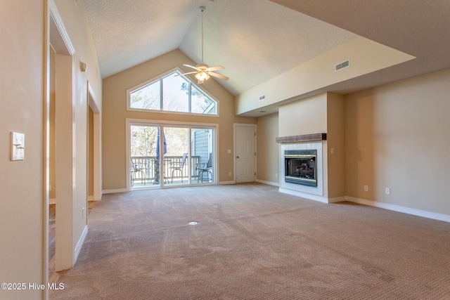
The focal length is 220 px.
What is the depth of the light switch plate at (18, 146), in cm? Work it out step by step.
Endpoints: (17, 132), (17, 160)
Physical span ≈ 13.0 cm
Apparent span = 160 - 132 = 28 px
Depth = focal length × physical span / apparent span = 220 × 13.0 / 28 = 102.1 cm
